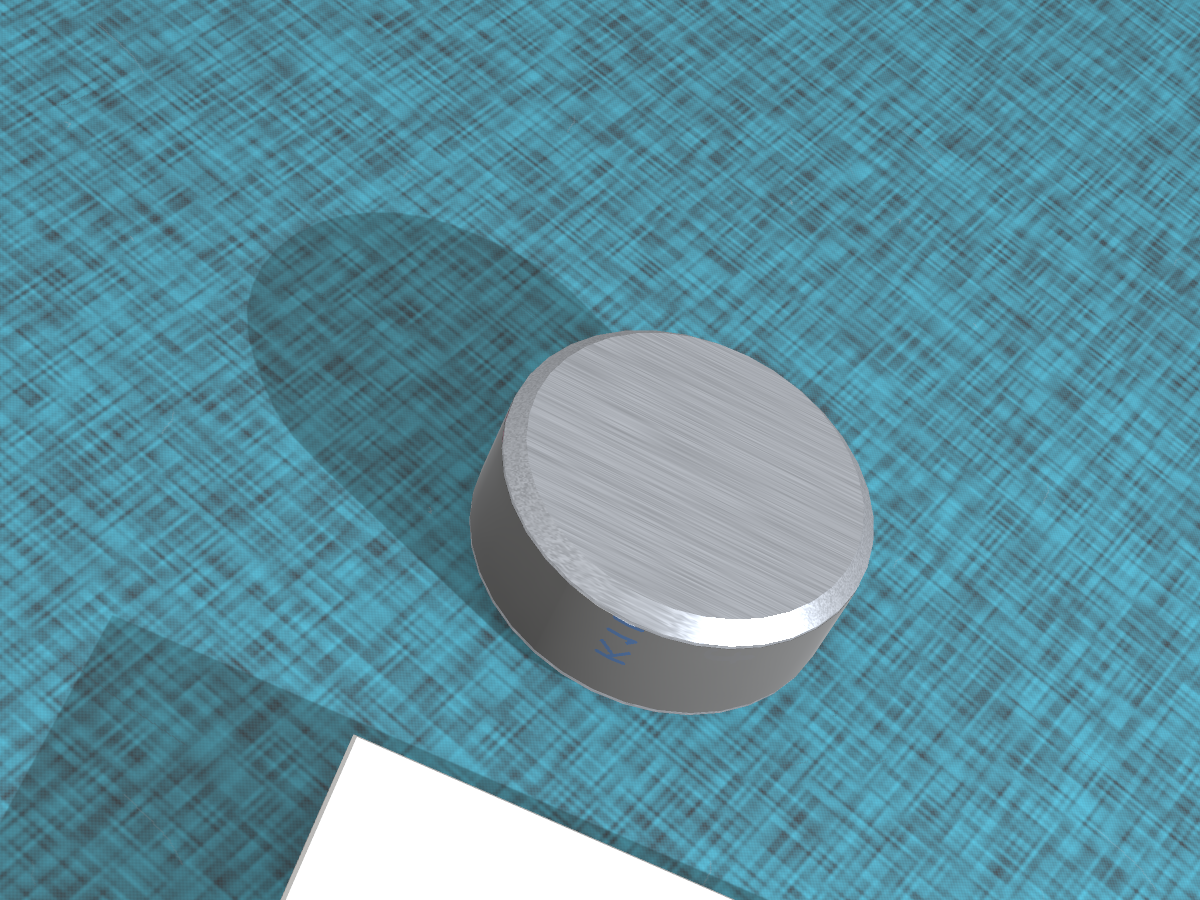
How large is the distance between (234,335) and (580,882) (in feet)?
0.539

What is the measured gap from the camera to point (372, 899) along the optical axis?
1.600 ft

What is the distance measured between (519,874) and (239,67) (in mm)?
242

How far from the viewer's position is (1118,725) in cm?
60.8

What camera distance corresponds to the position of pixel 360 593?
565mm

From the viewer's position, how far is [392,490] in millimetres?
585

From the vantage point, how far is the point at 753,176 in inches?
26.97

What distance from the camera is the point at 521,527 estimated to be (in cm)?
55.1

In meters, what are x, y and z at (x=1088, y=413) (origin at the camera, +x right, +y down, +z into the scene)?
(0.124, -0.009, 0.669)

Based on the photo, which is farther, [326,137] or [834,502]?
[326,137]

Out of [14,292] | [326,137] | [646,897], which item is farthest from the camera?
[326,137]

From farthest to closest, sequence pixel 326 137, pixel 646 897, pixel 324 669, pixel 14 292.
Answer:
1. pixel 326 137
2. pixel 14 292
3. pixel 324 669
4. pixel 646 897

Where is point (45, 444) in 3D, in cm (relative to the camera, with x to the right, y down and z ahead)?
(-11.9, -0.1, 56.3)

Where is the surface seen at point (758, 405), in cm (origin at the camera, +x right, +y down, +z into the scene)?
(3.5, -1.0, 58.6)

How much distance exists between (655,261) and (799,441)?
0.090 meters

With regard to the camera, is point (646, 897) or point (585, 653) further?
point (585, 653)

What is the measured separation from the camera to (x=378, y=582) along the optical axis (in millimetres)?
568

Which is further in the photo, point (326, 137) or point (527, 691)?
point (326, 137)

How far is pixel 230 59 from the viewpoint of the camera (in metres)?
0.652

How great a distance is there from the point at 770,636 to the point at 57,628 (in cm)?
14.7

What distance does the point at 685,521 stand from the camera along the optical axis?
1.832 ft

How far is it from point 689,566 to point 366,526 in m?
0.075

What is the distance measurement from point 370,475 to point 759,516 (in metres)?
0.088
